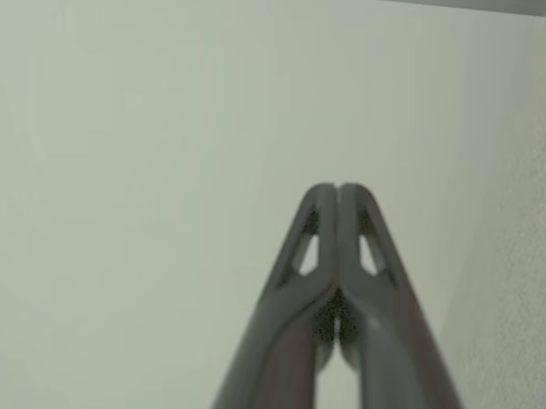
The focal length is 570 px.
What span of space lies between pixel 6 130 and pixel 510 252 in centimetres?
72.0

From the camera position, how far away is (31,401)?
4.256ft

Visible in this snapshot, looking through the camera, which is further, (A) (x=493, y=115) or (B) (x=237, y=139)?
(B) (x=237, y=139)

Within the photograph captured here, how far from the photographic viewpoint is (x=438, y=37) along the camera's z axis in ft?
2.173

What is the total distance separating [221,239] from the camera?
92.3 cm

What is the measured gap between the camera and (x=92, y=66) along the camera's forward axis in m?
0.755

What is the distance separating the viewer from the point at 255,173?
0.832m

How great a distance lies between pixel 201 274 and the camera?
982 mm

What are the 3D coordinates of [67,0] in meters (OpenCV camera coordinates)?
(-0.243, -0.246, 0.700)

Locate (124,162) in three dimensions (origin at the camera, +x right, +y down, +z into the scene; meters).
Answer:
(-0.210, -0.062, 0.849)

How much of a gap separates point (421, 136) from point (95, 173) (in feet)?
1.554

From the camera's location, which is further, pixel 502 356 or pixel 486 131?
pixel 486 131

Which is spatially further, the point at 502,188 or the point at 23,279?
the point at 23,279

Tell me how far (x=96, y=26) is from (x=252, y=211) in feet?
1.105

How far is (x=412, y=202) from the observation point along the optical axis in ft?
2.731

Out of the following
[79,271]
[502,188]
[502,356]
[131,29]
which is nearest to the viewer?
[502,356]

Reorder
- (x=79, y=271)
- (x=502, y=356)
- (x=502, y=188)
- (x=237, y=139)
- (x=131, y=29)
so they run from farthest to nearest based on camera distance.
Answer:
(x=79, y=271), (x=237, y=139), (x=131, y=29), (x=502, y=188), (x=502, y=356)

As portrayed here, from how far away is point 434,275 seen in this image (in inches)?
36.42

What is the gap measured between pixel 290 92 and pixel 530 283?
0.478 meters

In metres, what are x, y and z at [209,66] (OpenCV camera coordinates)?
(-0.079, -0.177, 0.732)

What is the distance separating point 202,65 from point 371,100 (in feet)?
0.727

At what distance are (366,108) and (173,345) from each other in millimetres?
624

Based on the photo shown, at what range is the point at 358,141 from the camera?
2.544 ft
